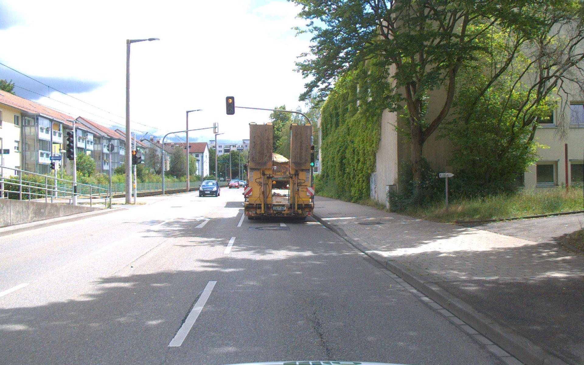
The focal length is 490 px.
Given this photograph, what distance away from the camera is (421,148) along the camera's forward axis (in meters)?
19.4

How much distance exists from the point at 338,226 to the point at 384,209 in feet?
23.3

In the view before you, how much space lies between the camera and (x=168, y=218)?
20.0 metres

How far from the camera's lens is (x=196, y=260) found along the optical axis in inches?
381

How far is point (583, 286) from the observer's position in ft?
21.1

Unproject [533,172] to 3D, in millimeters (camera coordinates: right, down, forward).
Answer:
(10143, -306, 21075)

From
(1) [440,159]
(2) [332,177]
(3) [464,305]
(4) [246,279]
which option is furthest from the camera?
(2) [332,177]

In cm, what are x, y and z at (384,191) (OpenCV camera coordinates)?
(423, 53, 2385)

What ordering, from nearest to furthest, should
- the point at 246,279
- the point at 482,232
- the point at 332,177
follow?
1. the point at 246,279
2. the point at 482,232
3. the point at 332,177

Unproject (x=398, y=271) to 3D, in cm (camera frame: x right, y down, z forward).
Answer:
(174, 149, 837)

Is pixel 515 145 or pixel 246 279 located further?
pixel 515 145

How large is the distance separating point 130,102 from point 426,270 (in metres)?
26.0

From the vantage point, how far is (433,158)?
20880 mm

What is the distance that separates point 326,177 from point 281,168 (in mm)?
15400

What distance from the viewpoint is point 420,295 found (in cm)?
670

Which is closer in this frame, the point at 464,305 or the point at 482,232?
the point at 464,305

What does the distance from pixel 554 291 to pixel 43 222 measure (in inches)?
614

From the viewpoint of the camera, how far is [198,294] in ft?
22.3

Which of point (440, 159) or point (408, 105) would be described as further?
point (440, 159)

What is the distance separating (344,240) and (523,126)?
9.16 meters

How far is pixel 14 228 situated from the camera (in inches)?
561

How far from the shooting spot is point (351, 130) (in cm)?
3252

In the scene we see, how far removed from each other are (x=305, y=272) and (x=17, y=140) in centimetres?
5403
